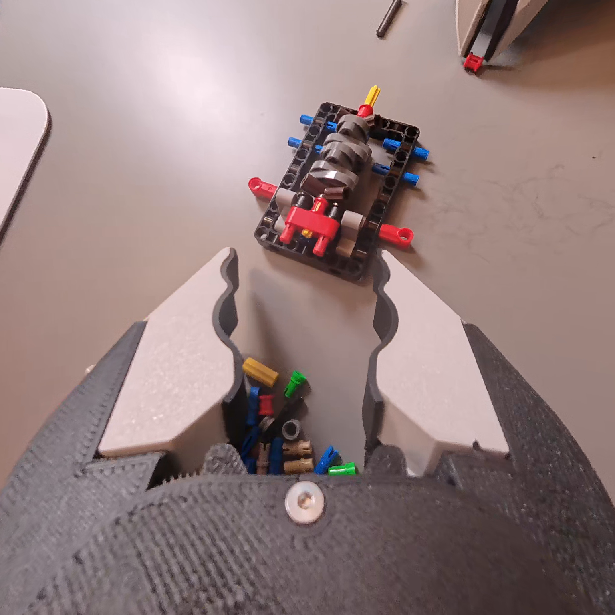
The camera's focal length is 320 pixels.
(1) Along the viewing direction, how far away is pixel (89, 270), in inches? Digits only.
Solution: 6.9
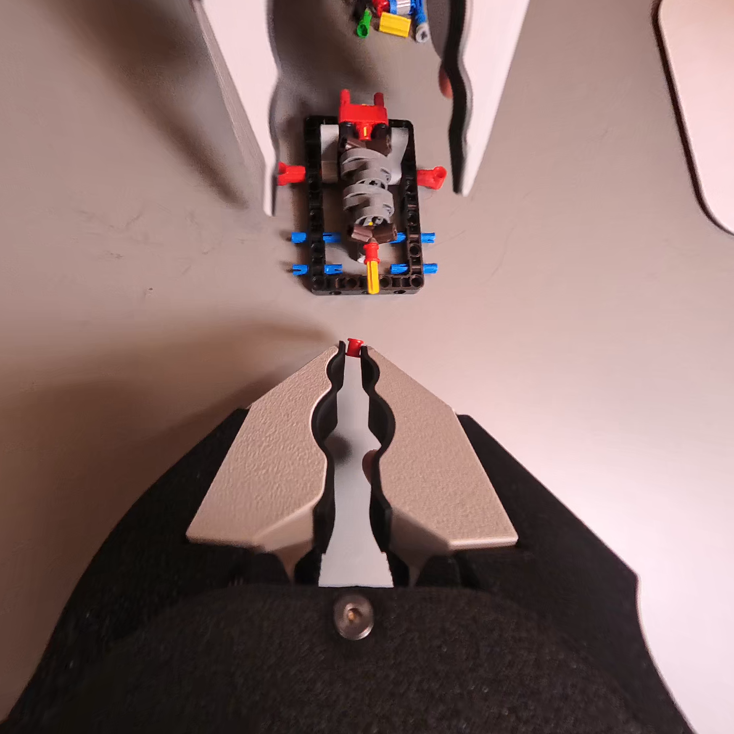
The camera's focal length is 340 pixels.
(2) Along the viewing direction, how far away is pixel (101, 10), in inches? Digits only.
Solution: 6.9
